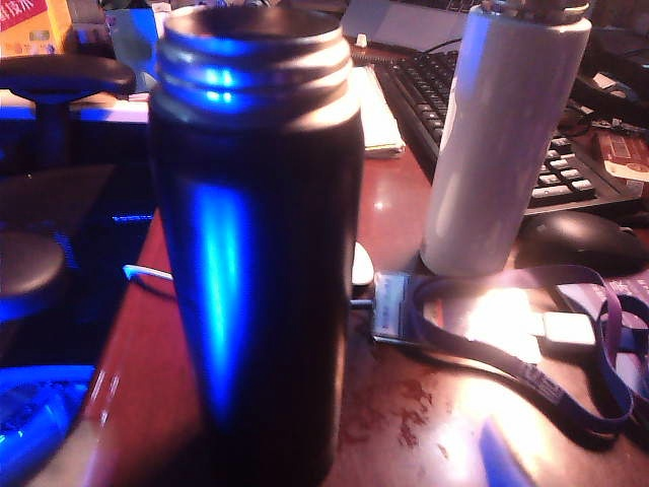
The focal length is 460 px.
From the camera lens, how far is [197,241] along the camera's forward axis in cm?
13.1

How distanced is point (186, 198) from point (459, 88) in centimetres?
20.5

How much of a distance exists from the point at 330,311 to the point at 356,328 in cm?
15.3

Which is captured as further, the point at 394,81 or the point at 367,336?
the point at 394,81

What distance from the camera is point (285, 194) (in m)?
0.120

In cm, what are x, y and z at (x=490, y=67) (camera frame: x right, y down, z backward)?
(8.7, -9.5, -25.3)

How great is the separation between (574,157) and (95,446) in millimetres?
444

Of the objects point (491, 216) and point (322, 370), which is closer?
point (322, 370)

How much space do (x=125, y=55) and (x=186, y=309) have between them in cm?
109.7

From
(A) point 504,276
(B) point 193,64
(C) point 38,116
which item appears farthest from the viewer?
(C) point 38,116

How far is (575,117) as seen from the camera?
56.6 cm

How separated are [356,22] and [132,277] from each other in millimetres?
745

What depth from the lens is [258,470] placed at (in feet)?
0.661

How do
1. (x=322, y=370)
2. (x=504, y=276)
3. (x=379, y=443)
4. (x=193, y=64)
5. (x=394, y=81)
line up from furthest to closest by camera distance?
(x=394, y=81) > (x=504, y=276) > (x=379, y=443) > (x=322, y=370) > (x=193, y=64)

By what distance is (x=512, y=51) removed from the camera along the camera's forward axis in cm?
24.4

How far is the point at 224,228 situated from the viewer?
12.5 cm

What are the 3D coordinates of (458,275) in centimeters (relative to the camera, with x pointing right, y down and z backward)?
(9.3, 2.4, -33.4)

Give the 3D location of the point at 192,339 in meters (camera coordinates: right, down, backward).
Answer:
(-0.049, 0.035, -0.165)

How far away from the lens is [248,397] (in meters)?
0.169

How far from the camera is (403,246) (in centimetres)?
38.0

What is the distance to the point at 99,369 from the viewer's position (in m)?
0.268

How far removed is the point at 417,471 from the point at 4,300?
0.373 meters

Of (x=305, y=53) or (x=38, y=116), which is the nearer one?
(x=305, y=53)
